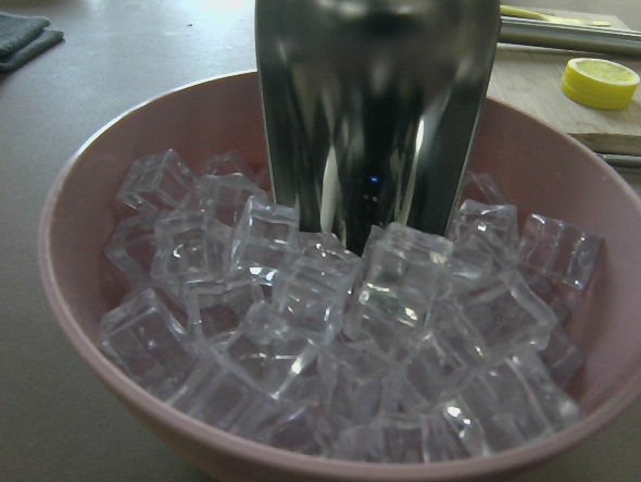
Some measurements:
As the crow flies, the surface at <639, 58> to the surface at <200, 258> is 52.9 centimeters.
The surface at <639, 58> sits 51.2 centimeters from the camera.
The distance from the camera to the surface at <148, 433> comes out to 20.5 centimeters.
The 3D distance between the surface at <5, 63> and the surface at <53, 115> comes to 10.0 centimeters.
